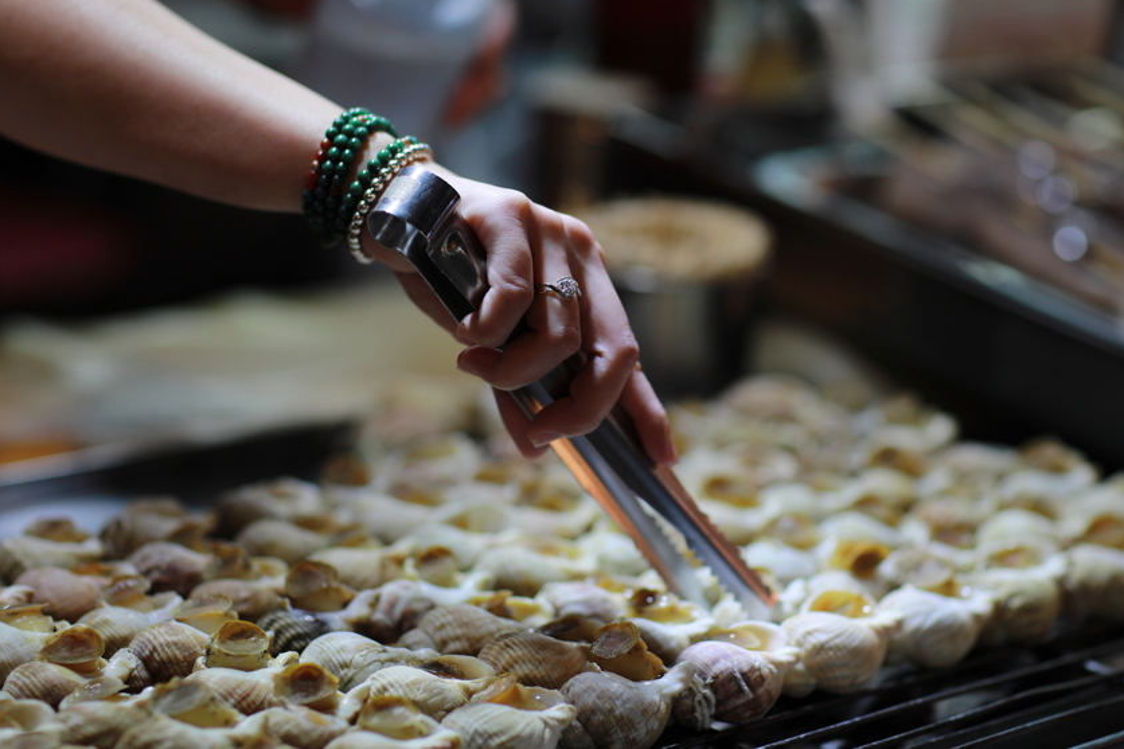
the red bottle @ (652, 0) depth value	1475 mm.
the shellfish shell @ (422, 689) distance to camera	714 mm.
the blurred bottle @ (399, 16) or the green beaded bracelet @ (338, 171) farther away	The blurred bottle.
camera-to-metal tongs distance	774 mm.
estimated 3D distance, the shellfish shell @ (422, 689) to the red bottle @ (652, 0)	868 mm.
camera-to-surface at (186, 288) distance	1870 mm.
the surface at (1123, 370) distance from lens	1039 mm.
